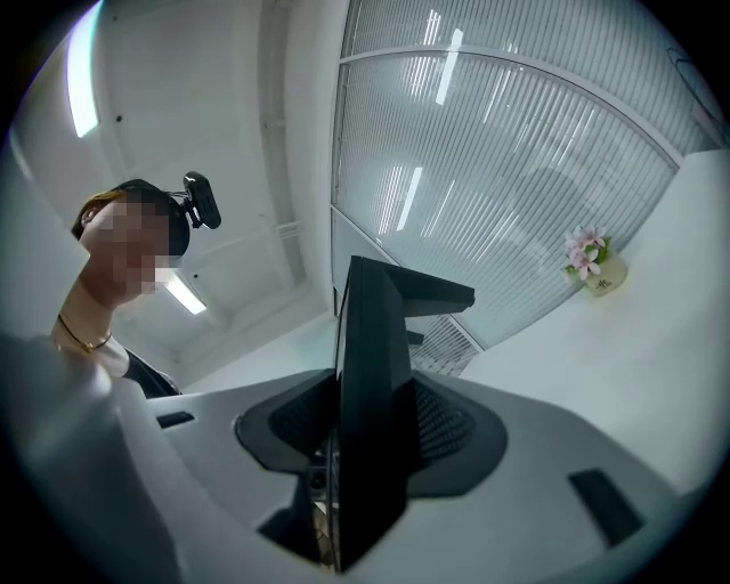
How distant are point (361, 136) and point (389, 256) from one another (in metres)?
0.75

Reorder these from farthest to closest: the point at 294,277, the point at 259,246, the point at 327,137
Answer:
the point at 294,277 > the point at 259,246 > the point at 327,137

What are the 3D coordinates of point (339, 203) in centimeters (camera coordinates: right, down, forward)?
(-23.8, -67.2, 129.2)

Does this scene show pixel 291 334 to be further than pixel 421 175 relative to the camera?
Yes

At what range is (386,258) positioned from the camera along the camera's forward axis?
3.613 ft

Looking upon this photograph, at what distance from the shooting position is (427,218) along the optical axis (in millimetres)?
758

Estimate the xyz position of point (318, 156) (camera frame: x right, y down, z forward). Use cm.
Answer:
(-40.7, -106.0, 117.4)

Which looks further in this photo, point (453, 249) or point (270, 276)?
point (270, 276)

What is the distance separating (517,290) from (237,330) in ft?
12.04

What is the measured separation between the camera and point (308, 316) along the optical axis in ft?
9.53

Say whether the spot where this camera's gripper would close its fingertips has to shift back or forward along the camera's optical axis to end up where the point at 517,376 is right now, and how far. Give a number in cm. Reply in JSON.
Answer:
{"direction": "forward", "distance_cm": 30.0}

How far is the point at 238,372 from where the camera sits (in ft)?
7.55

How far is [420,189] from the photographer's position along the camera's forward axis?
2.343 ft

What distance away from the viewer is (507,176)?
423 millimetres

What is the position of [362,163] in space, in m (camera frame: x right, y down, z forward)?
(-0.042, -0.752, 0.916)

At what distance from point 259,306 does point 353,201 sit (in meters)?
2.78

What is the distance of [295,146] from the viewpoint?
139.8cm

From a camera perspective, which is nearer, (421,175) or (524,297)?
(524,297)

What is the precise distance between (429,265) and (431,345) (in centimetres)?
56.1

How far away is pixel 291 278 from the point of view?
3021mm

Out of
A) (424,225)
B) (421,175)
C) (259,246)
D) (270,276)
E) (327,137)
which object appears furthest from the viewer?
(270,276)

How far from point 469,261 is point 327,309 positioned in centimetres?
258.4

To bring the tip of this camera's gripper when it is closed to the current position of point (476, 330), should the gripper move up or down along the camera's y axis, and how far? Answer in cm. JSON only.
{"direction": "down", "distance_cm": 16.3}

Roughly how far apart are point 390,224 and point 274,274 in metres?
2.47

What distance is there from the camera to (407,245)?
3.039 feet

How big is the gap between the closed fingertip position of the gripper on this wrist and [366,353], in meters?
0.02

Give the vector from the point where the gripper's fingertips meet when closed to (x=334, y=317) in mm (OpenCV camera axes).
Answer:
(-576, 465, 2767)
